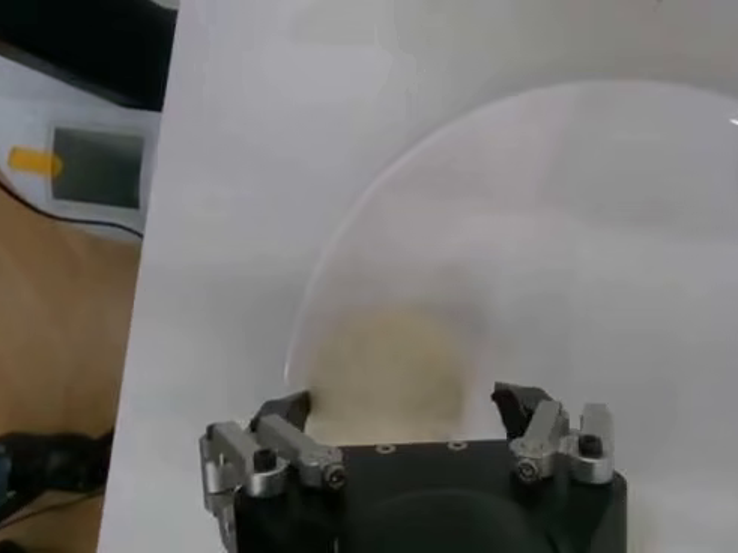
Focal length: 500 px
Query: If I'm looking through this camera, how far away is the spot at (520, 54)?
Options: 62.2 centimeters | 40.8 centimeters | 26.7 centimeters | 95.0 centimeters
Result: 26.7 centimeters
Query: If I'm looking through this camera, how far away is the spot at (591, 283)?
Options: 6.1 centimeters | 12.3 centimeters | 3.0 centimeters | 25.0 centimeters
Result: 25.0 centimeters
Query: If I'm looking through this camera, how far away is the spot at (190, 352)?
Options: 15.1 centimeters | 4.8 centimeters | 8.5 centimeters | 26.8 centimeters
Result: 26.8 centimeters
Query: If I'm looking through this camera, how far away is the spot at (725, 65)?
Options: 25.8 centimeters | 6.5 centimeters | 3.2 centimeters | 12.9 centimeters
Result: 25.8 centimeters
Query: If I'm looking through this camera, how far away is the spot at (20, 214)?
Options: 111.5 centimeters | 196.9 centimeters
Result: 111.5 centimeters
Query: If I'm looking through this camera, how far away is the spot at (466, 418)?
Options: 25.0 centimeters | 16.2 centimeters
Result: 25.0 centimeters
